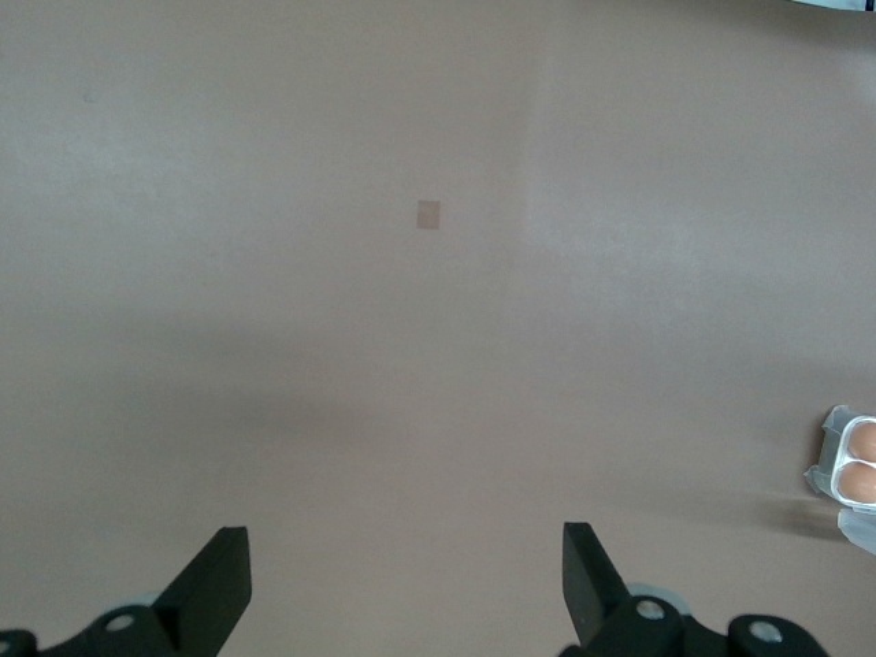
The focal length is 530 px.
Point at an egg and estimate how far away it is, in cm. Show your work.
Position in the image: (856, 478)
Edge pixels: (857, 463), (857, 501)
Size in the image = 501 − 463 = 38 px
Physical size ≈ 4.0 cm
Distance from the camera = focal length × physical size ÷ size in the image = 530 × 4.0 ÷ 38 = 55.8 cm
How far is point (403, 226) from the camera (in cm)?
56.1
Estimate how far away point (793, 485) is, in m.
0.598
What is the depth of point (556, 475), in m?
0.591
